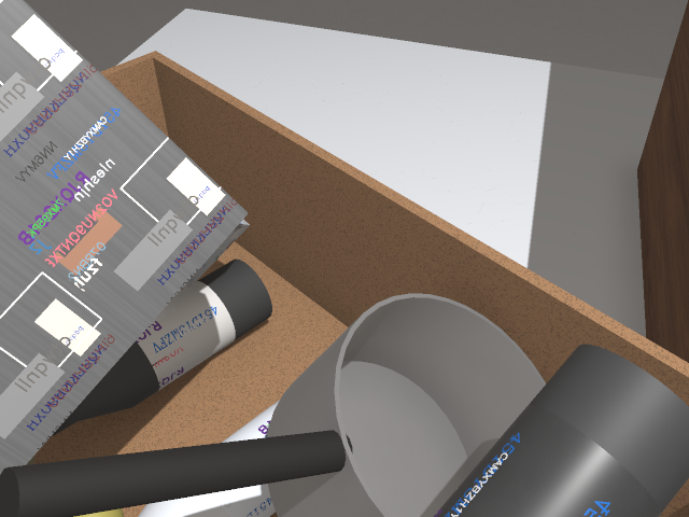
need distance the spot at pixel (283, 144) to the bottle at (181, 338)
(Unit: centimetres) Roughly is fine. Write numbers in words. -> Seventeen centimetres.
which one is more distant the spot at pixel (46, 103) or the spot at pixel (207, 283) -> The spot at pixel (207, 283).
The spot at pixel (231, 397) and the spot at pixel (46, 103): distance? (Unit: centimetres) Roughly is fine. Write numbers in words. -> Thirty-one centimetres.
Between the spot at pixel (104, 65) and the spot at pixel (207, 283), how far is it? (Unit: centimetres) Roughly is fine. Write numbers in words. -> Two hundred eighteen centimetres.
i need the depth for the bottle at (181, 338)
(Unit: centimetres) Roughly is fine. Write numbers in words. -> Fifty-nine centimetres.
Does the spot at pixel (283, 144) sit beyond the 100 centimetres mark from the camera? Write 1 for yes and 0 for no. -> 0
